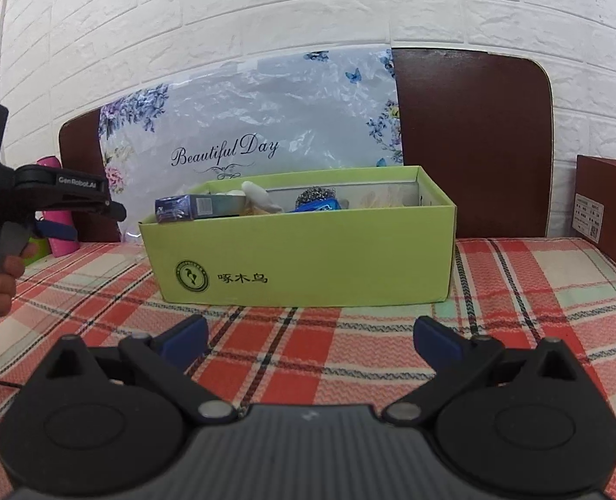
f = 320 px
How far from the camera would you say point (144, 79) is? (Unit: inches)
Roughly 16.6 in

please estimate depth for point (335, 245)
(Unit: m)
Roughly 0.248 m

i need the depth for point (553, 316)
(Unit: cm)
Roughly 20.8 cm

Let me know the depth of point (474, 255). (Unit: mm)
Roughly 319 mm

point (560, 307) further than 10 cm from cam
Yes

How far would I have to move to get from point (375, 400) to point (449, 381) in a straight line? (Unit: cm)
Roughly 13.0 cm

